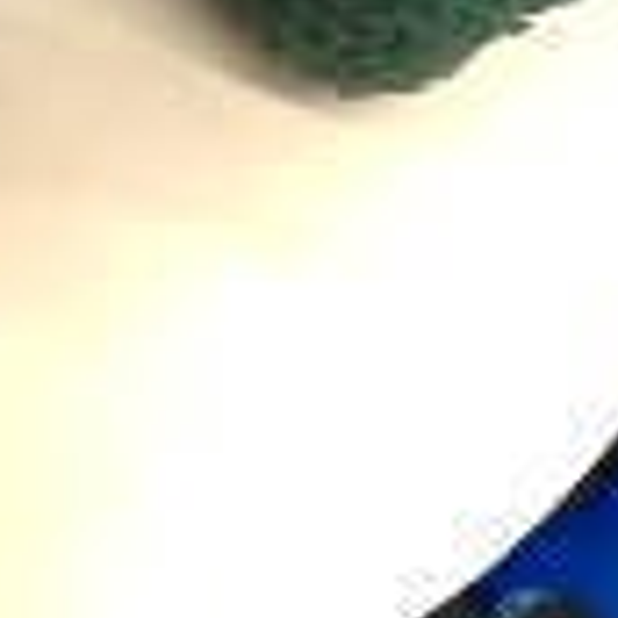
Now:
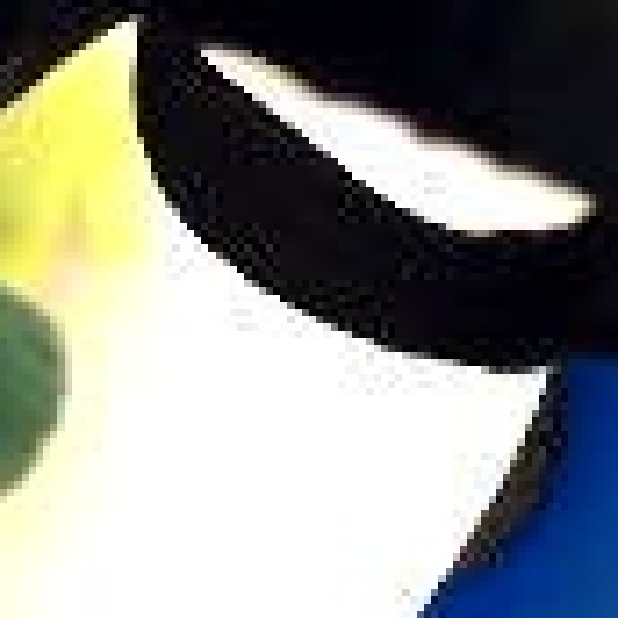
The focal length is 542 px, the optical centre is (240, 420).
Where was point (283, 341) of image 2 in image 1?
[600, 100]
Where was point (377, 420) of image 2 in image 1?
out of view
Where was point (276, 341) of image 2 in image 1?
[596, 97]
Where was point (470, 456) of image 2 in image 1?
out of view
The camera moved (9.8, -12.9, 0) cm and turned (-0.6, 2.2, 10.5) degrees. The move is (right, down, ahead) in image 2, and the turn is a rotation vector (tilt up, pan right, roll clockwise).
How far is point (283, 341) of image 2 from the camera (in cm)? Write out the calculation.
In image 1: (600, 100)
Lens distortion: too large to triangulate
Depth by eye: about 17.6 cm
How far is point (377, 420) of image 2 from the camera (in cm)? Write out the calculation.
In image 1: out of view, so can't triangulate
Depth by eye: about 19.4 cm
